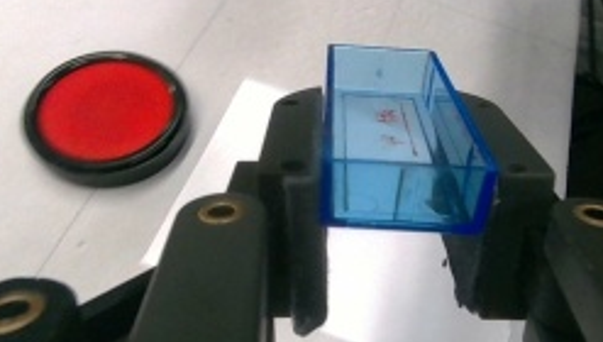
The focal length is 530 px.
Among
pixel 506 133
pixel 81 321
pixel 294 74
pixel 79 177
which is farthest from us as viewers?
pixel 294 74

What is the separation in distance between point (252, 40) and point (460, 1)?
0.130 metres

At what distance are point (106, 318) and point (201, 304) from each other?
19mm

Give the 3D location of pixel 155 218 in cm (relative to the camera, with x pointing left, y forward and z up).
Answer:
(6.0, 22.6, -2.0)

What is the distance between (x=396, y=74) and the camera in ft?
0.428

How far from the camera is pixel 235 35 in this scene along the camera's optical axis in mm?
288

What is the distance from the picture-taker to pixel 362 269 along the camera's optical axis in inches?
8.57

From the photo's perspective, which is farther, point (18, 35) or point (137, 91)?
point (18, 35)

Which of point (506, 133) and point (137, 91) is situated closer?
point (506, 133)

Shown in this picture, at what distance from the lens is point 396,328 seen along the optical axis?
0.671 feet

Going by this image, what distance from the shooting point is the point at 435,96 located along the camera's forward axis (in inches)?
4.60

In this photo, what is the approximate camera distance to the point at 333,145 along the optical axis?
0.301 ft

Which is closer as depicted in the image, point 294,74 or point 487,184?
point 487,184

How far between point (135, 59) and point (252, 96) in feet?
0.185

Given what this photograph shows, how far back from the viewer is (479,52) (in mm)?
294

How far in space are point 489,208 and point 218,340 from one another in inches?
1.92

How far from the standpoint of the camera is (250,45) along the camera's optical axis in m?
0.284

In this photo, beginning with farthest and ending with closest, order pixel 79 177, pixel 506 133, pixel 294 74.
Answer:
pixel 294 74 > pixel 79 177 > pixel 506 133

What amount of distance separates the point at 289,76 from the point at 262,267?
0.705ft

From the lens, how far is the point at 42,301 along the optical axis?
6.2 centimetres

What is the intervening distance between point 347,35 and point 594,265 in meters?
0.246

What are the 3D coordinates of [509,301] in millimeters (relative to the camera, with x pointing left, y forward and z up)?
(-36, 88, -23)

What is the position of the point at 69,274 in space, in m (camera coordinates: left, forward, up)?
(0.089, 0.210, -0.040)
